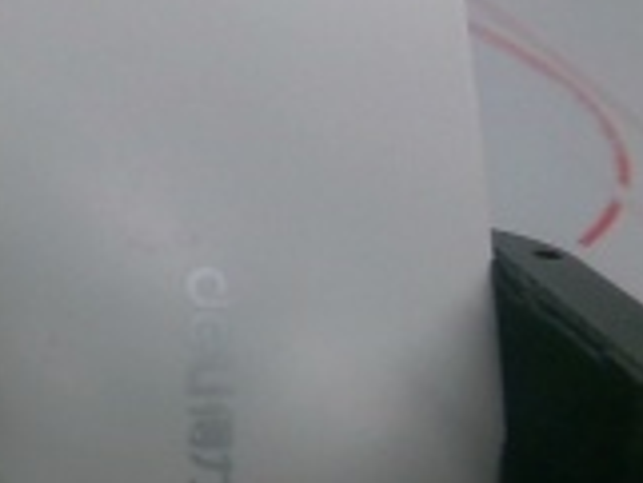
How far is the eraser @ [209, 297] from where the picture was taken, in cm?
8.6 cm
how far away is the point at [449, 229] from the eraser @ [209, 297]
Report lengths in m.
0.026 m
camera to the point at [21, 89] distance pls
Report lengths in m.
0.088 m
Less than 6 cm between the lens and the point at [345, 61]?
no
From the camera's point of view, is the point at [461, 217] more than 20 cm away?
no
